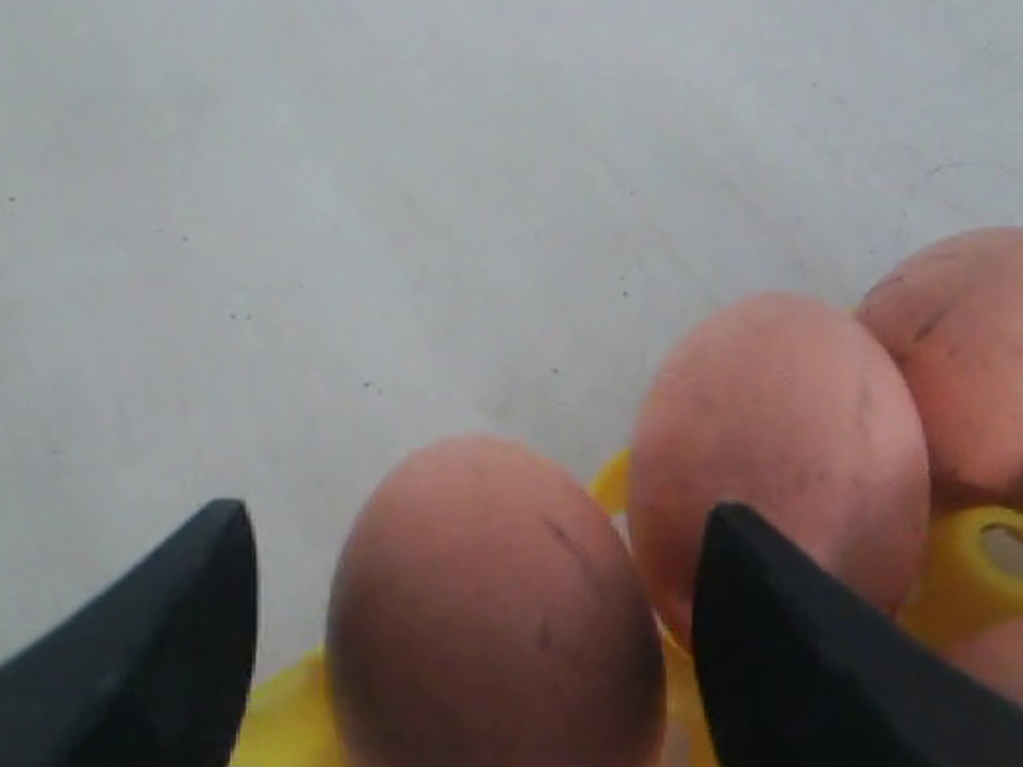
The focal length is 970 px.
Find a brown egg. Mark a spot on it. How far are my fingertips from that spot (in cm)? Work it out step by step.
Where the fingertips would meet: pixel (483, 568), depth ≈ 12.0 cm
Brown egg: pixel (498, 681), depth ≈ 10.3 cm
Forward = object depth - fingertip depth = 10.3 - 12.0 = -1.7 cm
Right of the fingertips ≈ 0.2 cm
Down from the fingertips ≈ 0.7 cm
Distance = sqrt(forward^2 + right^2 + down^2) = sqrt((-1.7)^2 + 0.2^2 + 0.7^2) = 1.8 cm
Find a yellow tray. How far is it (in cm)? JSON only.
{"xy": [966, 592], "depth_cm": 13.6}
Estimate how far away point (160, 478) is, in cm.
20.8
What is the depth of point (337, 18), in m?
0.32
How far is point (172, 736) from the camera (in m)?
0.09
